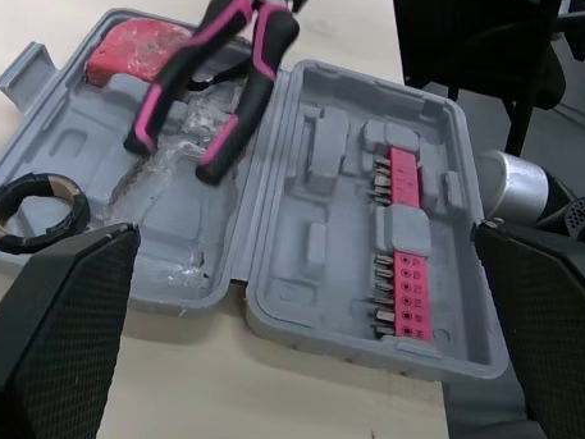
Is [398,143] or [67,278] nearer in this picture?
[67,278]

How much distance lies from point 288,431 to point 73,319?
15.2 centimetres

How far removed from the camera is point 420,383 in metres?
0.23

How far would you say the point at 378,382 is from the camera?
0.22 m

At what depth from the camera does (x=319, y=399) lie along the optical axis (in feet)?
0.70

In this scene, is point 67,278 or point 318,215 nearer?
point 67,278

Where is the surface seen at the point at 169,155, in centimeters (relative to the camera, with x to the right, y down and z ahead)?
(-6.6, -3.4, 26.7)

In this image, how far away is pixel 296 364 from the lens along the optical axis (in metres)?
0.22

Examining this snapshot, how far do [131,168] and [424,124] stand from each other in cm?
19.2

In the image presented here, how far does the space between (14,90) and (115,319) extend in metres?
0.20

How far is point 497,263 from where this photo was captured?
0.315 feet

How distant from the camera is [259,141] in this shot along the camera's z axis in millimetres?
278

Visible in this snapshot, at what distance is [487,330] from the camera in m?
0.23

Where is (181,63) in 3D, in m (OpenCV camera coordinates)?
(-0.056, -0.078, 0.246)

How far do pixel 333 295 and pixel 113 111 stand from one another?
0.16 meters

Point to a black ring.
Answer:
(26,211)

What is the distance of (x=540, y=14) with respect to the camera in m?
0.95

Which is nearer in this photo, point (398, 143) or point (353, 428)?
point (353, 428)
